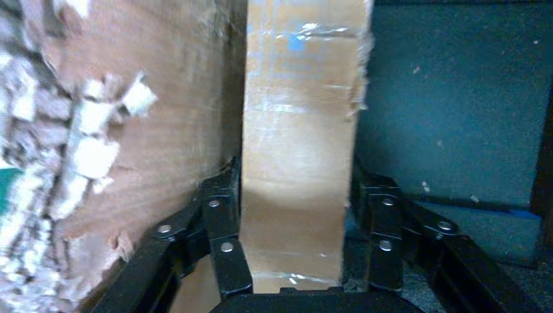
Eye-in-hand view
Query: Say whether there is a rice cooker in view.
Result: No, there isn't one.
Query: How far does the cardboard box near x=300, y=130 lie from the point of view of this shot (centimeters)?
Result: Approximately 12.4 centimetres
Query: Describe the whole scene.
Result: A black gripper reaches in from the bottom, with its fingers on either side of a tan, taped cardboard object. To the left is more brown cardboard with a torn, ragged surface and pale shredded pieces. To the right is a dark blue-green surface with small light specks on it.
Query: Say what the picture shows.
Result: A black two-fingered gripper is positioned around a tan, box-like cardboard object with shiny tape on it.
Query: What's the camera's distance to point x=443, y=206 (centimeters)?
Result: Approximately 23.9 centimetres
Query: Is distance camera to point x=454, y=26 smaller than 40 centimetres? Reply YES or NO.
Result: YES
